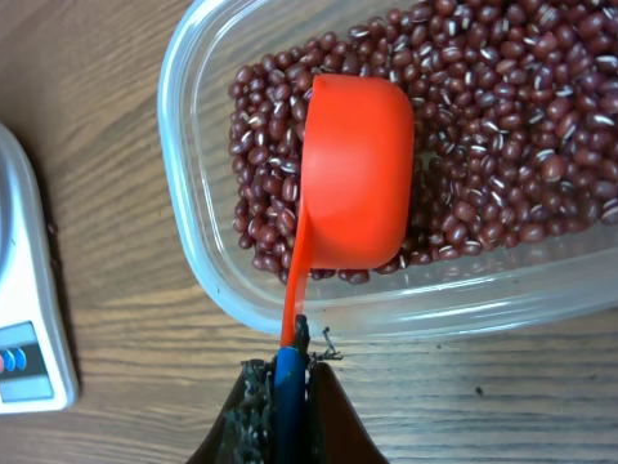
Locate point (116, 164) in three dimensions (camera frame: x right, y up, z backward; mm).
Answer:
(-121, 43, -260)

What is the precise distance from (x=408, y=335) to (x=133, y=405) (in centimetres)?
18.4

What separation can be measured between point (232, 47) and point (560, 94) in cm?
10.8

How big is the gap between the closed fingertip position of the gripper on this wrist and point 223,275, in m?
0.053

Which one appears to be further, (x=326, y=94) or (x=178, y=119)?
(x=178, y=119)

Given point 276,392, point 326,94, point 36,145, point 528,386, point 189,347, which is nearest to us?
point 276,392

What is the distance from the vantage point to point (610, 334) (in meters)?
0.149

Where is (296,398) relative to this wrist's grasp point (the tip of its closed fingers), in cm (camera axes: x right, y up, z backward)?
(0.0, 0.5, 2.0)

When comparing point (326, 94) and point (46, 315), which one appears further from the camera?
point (46, 315)

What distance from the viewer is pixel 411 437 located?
18.2 centimetres

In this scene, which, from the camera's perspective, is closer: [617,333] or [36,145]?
[617,333]

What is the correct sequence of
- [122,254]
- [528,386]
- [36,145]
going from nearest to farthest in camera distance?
[528,386], [122,254], [36,145]

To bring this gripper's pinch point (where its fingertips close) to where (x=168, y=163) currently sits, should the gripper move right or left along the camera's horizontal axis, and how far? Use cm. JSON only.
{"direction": "left", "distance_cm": 4.6}

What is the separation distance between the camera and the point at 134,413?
259 millimetres

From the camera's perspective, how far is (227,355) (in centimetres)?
22.5

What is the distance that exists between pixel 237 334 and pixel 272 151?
11.4cm

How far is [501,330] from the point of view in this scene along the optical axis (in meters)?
0.165

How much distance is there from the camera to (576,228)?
126 mm

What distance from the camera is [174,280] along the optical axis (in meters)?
0.241

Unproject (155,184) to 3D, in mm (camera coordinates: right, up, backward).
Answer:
(-91, 28, -246)

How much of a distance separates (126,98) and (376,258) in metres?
0.207

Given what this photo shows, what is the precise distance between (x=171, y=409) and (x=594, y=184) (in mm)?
237

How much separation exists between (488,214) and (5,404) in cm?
34.6

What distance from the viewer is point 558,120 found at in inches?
5.11

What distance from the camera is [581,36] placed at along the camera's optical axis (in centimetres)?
12.3

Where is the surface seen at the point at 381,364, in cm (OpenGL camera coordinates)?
(3.2, -5.9, -18.7)

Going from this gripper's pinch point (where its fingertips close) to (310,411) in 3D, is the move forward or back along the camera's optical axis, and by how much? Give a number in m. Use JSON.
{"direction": "back", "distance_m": 0.024}
